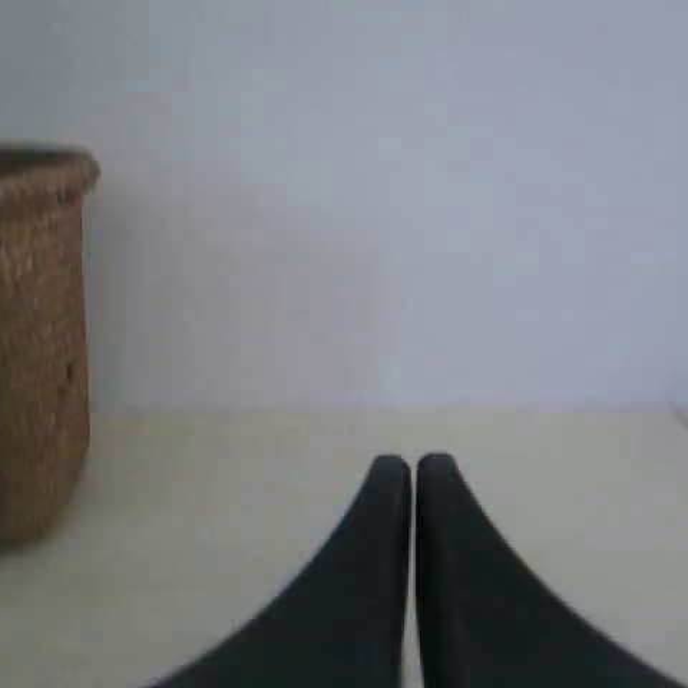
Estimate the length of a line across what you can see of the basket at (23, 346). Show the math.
Actual span ≈ 29.7 cm
Edges: (32, 148), (32, 539)
Span in the image = 539 − 148 = 391 px
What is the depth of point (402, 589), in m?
0.083
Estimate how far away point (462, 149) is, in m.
0.625
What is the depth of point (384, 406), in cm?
70.8
